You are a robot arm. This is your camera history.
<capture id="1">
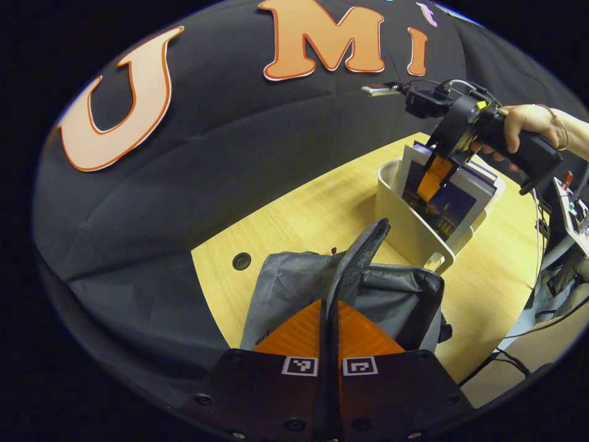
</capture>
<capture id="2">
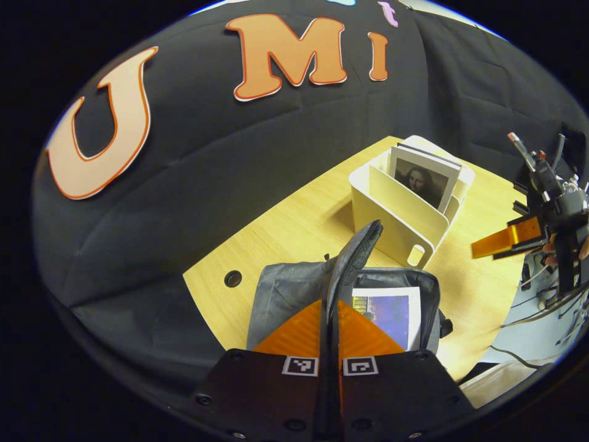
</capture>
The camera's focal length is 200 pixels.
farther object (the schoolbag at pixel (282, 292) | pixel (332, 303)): The schoolbag at pixel (282, 292).
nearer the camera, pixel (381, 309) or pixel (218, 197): Pixel (381, 309).
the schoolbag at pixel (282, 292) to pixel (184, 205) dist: 33.2 cm.
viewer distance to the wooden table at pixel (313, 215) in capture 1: 56.6 cm.
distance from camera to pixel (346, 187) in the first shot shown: 60.8 cm.
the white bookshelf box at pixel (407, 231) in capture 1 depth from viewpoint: 35.9 cm.
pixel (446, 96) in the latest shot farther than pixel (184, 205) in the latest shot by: 22.9 cm.
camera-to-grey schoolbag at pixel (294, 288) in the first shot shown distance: 38.7 cm.
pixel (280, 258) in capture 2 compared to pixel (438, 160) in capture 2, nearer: Pixel (438, 160) in capture 2.
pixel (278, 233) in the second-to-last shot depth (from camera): 55.4 cm.
